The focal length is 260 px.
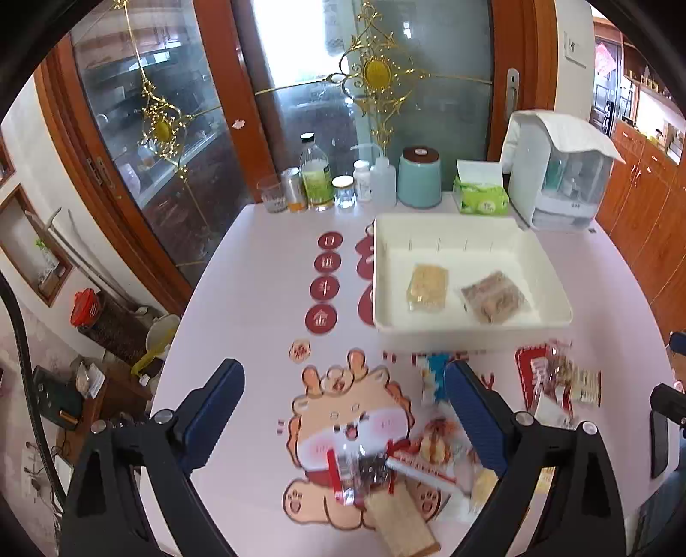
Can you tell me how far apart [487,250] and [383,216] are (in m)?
0.238

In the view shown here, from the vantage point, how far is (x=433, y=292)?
1.380 ft

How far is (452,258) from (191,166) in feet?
2.631

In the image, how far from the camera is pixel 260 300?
49.5cm

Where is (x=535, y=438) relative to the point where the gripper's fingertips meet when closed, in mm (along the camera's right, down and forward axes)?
(59, 10, -77)

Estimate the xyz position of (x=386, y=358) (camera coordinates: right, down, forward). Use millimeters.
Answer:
(69, 103, 389)

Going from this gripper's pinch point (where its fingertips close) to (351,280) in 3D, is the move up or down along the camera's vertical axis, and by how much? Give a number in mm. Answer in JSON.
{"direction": "up", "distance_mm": 53}

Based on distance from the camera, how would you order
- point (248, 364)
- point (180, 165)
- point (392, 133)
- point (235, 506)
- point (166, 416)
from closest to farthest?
point (166, 416) → point (235, 506) → point (248, 364) → point (392, 133) → point (180, 165)

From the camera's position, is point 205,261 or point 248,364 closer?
point 248,364

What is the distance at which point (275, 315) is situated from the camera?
0.468m

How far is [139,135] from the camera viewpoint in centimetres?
55.9

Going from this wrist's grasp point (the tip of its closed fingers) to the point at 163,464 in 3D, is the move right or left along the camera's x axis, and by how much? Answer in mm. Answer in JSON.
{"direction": "left", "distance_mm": 46}

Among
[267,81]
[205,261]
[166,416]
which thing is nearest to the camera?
[166,416]

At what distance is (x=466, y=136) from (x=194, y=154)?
2.616ft

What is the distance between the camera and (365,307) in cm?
45.4

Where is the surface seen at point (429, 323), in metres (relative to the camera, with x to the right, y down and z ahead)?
(0.143, 0.053, 0.412)

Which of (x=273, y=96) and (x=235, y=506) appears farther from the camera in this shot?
(x=273, y=96)

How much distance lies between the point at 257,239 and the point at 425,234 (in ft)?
1.293

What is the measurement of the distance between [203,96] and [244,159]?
9.63 inches

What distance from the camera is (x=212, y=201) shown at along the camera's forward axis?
0.795 metres

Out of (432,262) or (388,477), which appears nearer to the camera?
(388,477)

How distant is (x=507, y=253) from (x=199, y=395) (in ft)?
1.918

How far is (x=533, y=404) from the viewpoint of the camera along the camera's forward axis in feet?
0.967

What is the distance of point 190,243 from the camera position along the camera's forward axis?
95.6 cm

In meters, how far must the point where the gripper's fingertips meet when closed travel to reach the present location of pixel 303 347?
0.301

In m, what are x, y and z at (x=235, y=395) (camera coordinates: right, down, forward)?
(-0.046, 0.045, 0.101)

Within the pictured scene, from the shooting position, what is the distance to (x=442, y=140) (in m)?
0.580
